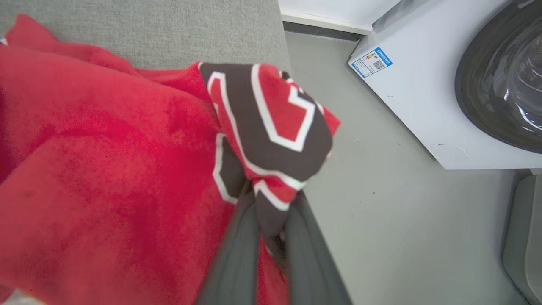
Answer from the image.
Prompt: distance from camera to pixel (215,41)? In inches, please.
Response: Around 7.1 in.

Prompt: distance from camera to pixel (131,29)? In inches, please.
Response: Around 5.9 in.

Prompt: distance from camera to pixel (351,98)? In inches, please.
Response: Around 28.2 in.

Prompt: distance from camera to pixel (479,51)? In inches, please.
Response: Around 17.2 in.

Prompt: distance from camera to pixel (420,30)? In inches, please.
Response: Around 20.5 in.

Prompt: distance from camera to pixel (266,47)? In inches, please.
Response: Around 8.1 in.

